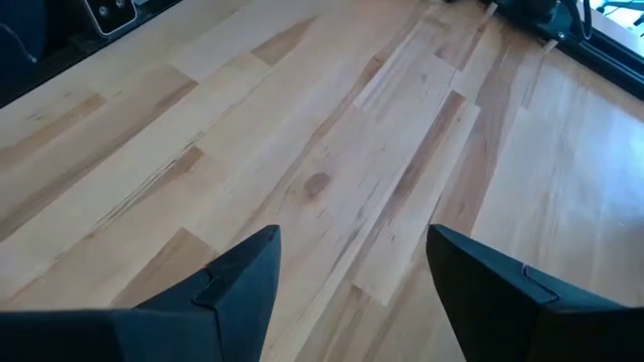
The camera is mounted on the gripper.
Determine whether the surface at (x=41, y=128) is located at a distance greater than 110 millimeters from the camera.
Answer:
yes
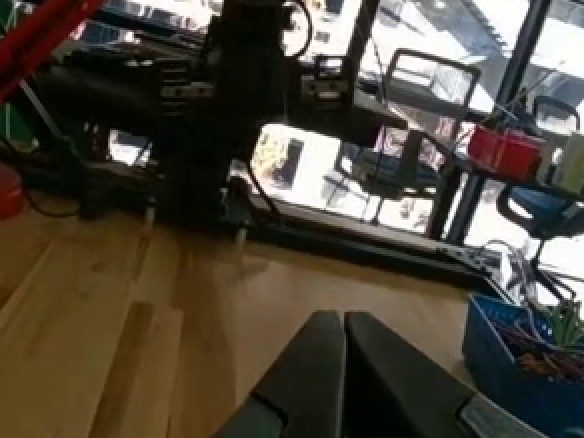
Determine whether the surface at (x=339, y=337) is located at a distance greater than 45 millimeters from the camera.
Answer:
yes
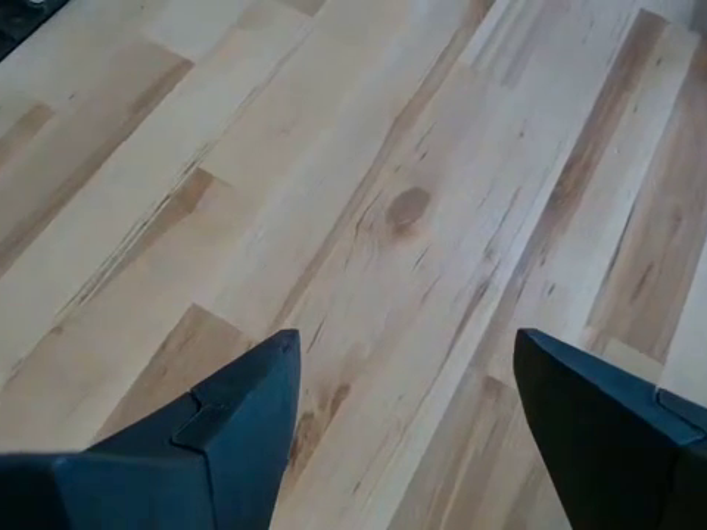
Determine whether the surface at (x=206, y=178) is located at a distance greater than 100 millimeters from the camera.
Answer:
yes
